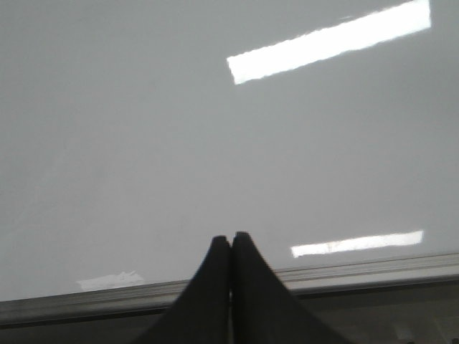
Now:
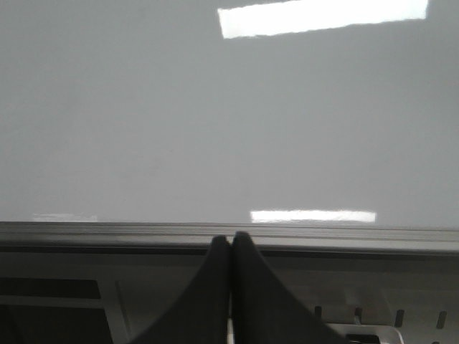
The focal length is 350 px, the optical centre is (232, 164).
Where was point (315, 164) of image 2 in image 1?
[336, 199]
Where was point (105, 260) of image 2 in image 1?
[147, 322]
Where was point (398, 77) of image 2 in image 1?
[403, 102]
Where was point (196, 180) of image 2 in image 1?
[222, 231]
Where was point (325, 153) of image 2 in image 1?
[344, 187]
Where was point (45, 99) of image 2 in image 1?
[76, 176]
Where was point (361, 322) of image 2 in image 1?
out of view
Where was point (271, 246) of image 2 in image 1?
[305, 290]
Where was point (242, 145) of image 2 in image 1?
[261, 191]
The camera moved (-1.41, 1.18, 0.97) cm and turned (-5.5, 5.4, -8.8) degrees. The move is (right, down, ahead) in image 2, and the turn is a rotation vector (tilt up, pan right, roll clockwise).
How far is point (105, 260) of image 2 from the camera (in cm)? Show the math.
In image 1: (147, 322)
Lens distortion: small
Without the rotation = (147, 322) rotated by (5.5, -5.4, 8.8) degrees = (94, 270)
Parallax in x = 94 - 105 = -11 px
Pixels from centre = 94 - 232 = -138 px
Depth = (focal length * move right - pixels from centre * move ahead) / parallax = (350 * (-1.41) - (-138) * 0.97) / (-11) = (-493.5 - (-133.86)) / (-11) = -359.64 / (-11) = 32.7 cm
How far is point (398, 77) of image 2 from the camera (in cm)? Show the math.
In image 1: (403, 102)
Lens distortion: small
Without the rotation = (403, 102) rotated by (5.5, -5.4, 8.8) degrees = (376, 94)
Parallax in x = 376 - 398 = -22 px
Pixels from centre = 376 - 232 = 144 px
Depth = (focal length * move right - pixels from centre * move ahead) / parallax = (350 * (-1.41) - 144 * 0.97) / (-22) = (-493.5 - 139.68) / (-22) = -633.18 / (-22) = 28.8 cm
